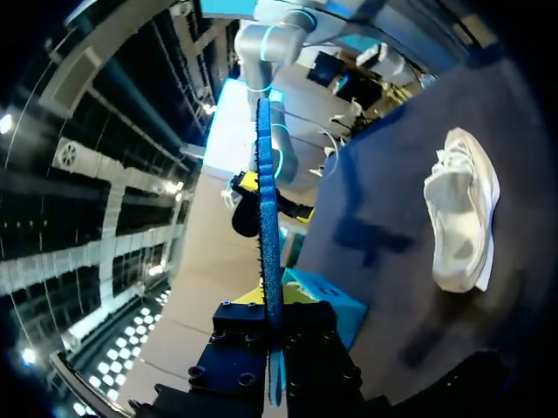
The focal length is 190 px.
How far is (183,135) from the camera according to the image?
514.0 cm

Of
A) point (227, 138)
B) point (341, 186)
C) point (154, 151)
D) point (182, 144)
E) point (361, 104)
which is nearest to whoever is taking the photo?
point (341, 186)

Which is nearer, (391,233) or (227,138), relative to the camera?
(391,233)

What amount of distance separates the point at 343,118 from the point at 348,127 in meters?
0.114

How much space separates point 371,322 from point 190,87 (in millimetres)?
6290

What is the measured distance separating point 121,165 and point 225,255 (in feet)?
11.817

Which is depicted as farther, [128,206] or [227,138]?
[128,206]

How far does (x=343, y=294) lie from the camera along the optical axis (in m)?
0.474

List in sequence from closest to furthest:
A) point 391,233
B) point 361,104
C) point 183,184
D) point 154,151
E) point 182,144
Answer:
point 391,233
point 361,104
point 154,151
point 182,144
point 183,184

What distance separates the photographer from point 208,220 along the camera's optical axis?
2.371 meters

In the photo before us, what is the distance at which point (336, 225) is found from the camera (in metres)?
0.716

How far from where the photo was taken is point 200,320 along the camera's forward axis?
199.5 cm

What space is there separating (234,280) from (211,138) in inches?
75.81

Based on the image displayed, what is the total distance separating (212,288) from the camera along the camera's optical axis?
2.418 m

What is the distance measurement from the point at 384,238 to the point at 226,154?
1.900 meters

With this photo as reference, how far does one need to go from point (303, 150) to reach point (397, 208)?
198.8cm

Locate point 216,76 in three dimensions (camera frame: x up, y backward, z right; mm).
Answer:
(4617, -4682, -2033)

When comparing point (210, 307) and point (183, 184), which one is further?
point (183, 184)

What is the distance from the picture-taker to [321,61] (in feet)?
5.766

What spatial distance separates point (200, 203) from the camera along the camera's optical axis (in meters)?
2.325

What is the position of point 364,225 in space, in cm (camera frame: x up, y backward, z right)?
(-3.9, -52.5, 27.1)

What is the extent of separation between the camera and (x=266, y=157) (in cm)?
8.0

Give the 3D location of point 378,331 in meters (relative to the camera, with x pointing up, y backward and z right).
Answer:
(-0.267, -0.307, 0.230)
